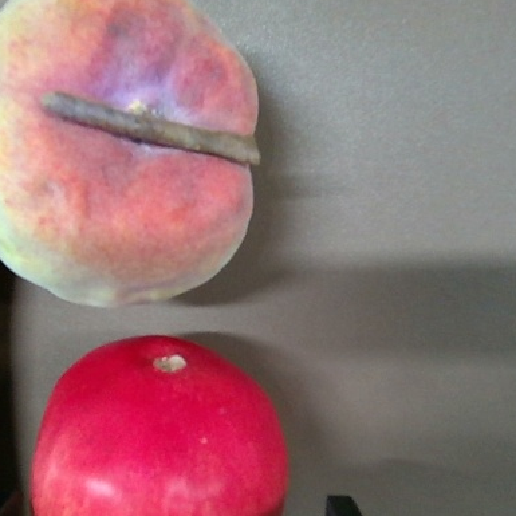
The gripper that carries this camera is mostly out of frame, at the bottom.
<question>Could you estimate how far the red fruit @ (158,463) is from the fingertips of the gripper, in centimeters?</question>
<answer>5.2</answer>
